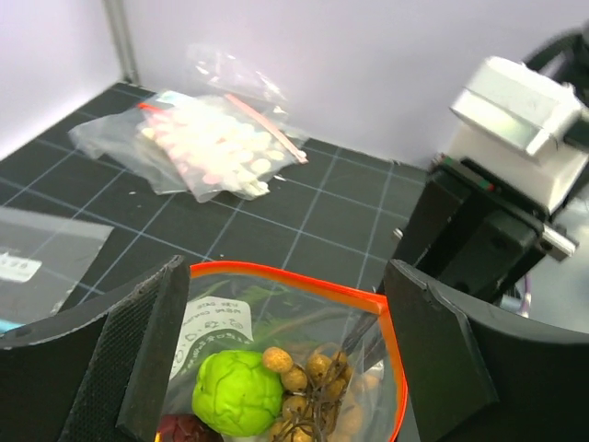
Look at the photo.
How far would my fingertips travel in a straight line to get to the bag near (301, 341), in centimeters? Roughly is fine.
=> 14 cm
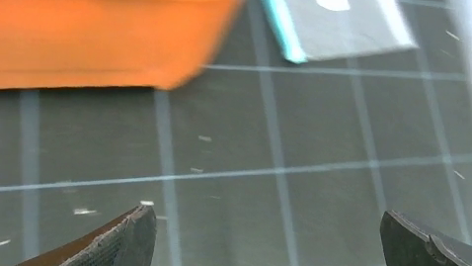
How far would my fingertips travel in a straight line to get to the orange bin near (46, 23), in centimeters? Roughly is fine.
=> 17 cm
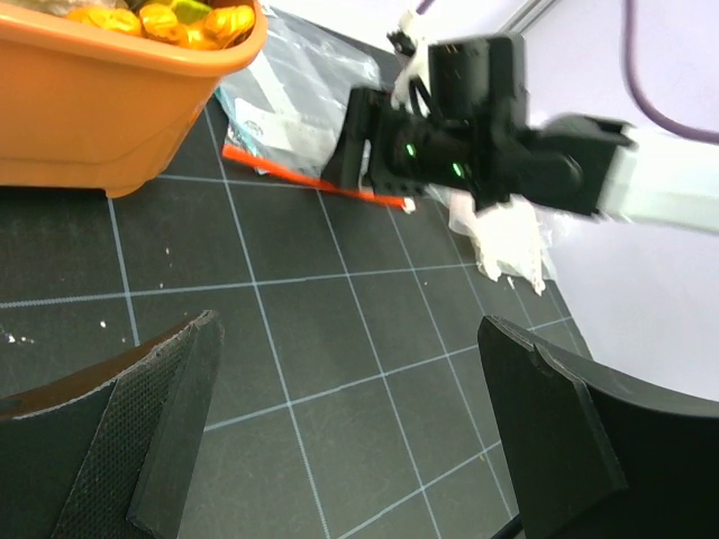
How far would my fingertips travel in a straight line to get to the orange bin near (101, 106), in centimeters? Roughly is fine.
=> 20 cm
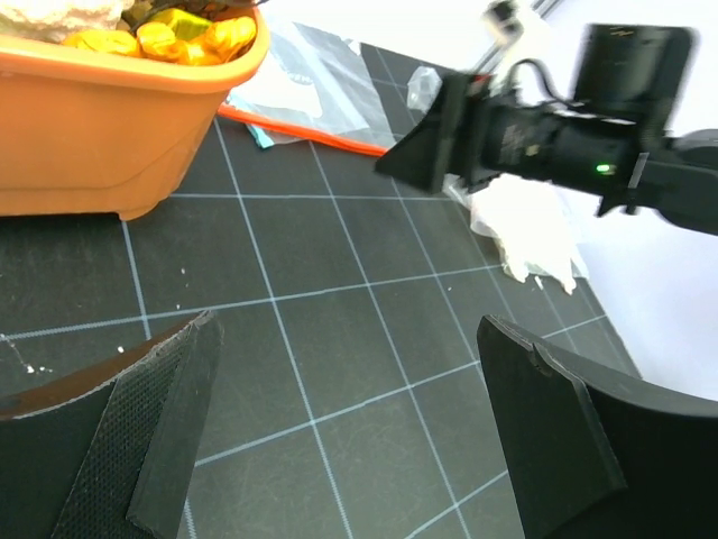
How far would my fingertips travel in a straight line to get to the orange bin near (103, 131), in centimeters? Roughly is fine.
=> 18 cm
